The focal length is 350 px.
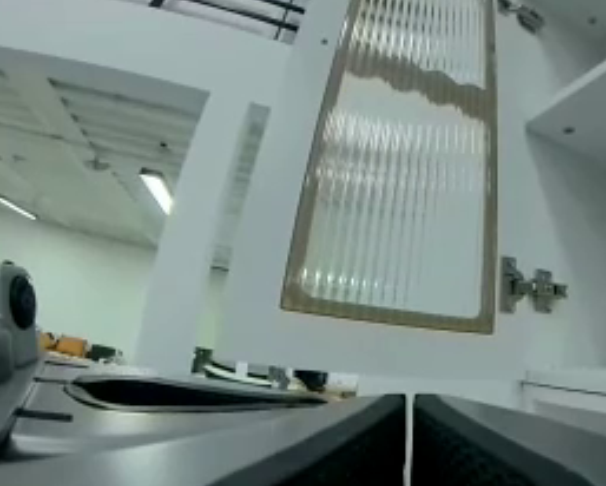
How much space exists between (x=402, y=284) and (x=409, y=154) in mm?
134

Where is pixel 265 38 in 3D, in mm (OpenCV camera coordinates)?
(-261, -1143, 1912)

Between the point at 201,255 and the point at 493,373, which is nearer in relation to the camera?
the point at 493,373

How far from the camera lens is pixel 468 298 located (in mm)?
323

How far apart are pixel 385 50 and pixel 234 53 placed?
176.8 centimetres

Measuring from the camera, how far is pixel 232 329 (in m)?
0.29

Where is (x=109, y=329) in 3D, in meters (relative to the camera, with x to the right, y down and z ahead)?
(-2.574, 1.113, 4.687)

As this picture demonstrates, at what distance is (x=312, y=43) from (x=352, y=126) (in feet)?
0.35

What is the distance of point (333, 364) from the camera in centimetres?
29.7

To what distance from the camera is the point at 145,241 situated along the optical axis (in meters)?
4.92

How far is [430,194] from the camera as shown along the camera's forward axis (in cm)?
34.1

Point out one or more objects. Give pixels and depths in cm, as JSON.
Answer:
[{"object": "door", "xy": [397, 145], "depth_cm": 34.7}]

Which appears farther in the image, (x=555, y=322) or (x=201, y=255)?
(x=201, y=255)

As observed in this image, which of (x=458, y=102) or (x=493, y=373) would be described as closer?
(x=493, y=373)

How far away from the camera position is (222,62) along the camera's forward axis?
185.1cm

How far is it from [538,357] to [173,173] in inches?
135.42

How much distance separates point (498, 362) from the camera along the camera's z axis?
1.026ft

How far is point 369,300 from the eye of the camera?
0.31 metres
